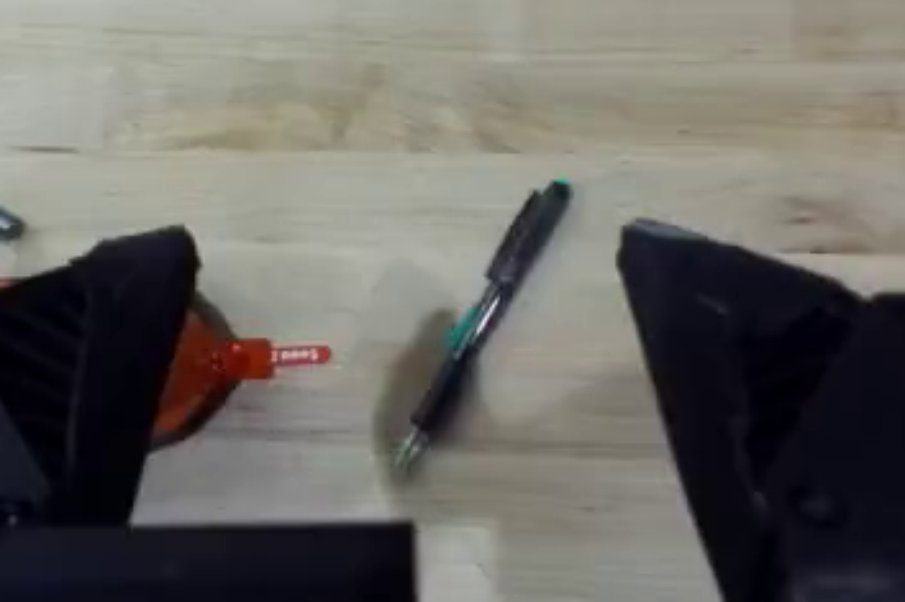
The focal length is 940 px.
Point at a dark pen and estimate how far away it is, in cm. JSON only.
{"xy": [539, 216], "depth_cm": 42.0}
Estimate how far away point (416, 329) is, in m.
0.424
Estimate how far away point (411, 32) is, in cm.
46.3
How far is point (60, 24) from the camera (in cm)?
49.0
